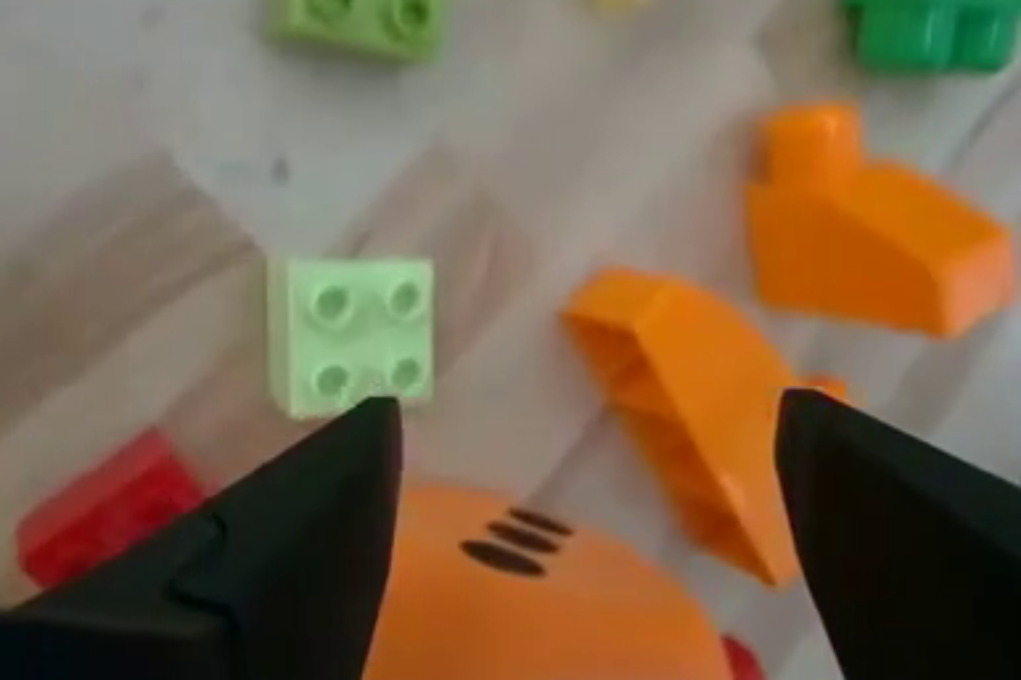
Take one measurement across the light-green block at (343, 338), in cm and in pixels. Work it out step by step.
Real size ≈ 3.5 cm
Opposite edges: (268, 338), (432, 338)
Size in the image = 432 - 268 = 164 px
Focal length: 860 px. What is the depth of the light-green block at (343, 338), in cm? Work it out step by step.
Depth = focal length · real size / size in the image = 860 · 3.5 / 164 = 18.4 cm
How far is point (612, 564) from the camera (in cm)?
18.2
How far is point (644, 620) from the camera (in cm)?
15.5
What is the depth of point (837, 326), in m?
0.279
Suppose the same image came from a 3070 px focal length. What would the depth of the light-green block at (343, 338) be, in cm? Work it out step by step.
Depth = focal length · real size / size in the image = 3070 · 3.5 / 164 = 65.5 cm
